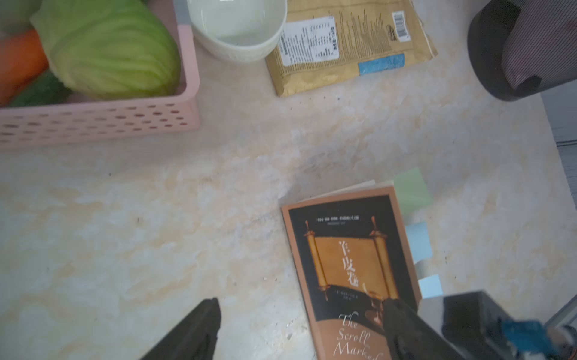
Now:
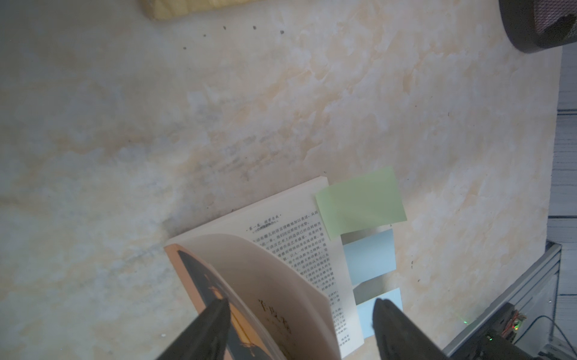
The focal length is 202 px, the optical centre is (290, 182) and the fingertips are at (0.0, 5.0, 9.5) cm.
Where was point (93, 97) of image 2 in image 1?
[249, 131]
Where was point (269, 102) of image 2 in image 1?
[332, 134]
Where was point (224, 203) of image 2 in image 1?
[306, 192]
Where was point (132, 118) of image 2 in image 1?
[264, 141]
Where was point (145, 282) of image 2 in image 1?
[259, 237]
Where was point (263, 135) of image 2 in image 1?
[328, 152]
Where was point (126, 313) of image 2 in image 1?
[247, 257]
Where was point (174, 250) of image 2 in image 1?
[286, 209]
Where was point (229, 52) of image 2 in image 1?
[312, 109]
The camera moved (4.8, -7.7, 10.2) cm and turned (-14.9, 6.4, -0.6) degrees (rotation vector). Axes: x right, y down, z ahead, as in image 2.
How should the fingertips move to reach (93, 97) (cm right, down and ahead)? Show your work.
Match in image 1: (249, 131)
Lens distortion: small
Corrected for the turn = (249, 131) rotated by (14.9, -6.4, 0.6) degrees = (220, 66)
Disparity in x = 220 − 93 = 127 px
Pixels from centre = 220 − 290 = -70 px
Depth = (focal length × move right − pixels from centre × move ahead) ÷ disparity = (202 × 4.8 − (-70) × 10.2) ÷ 127 = (969.6 − (-714)) ÷ 127 = 1683.6 ÷ 127 = 13.3 cm
Right of the camera ≈ -13.0 cm
Down from the camera ≈ -5.2 cm
Offset = (right, down, depth) − fingertips = (-13.0, -5.2, 13.3) − (0.0, 5.0, 9.5) = (-13.0, -10.2, 3.8) cm
If I closed now, would that point be between the fingertips? no
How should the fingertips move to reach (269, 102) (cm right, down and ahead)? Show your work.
Match in image 1: (332, 134)
Lens distortion: small
Corrected for the turn = (332, 134) rotated by (14.9, -6.4, 0.6) degrees = (313, 75)
Disparity in x = 313 − 269 = 44 px
Pixels from centre = 313 − 290 = 23 px
Depth = (focal length × move right − pixels from centre × move ahead) ÷ disparity = (202 × 4.8 − 23 × 10.2) ÷ 44 = (969.6 − 234.6) ÷ 44 = 735 ÷ 44 = 16.7 cm
Right of the camera ≈ -1.7 cm
Down from the camera ≈ -6.2 cm
Offset = (right, down, depth) − fingertips = (-1.7, -6.2, 16.7) − (0.0, 5.0, 9.5) = (-1.7, -11.2, 7.2) cm
If I closed now, would that point be between the fingertips? no
